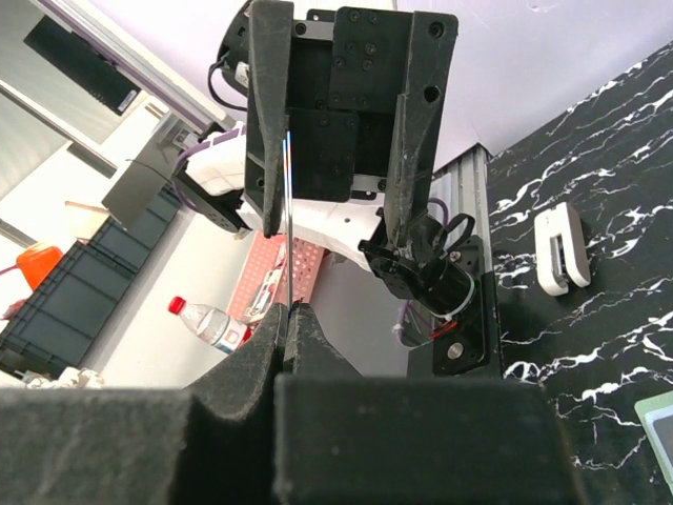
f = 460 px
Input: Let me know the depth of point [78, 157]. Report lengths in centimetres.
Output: 262.6 cm
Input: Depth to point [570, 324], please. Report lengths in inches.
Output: 16.9 in
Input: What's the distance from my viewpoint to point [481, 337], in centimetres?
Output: 50.2 cm
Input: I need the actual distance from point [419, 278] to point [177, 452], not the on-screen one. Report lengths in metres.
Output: 0.468 m
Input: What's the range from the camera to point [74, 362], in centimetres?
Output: 200.2 cm
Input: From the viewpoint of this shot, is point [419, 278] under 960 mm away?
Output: yes
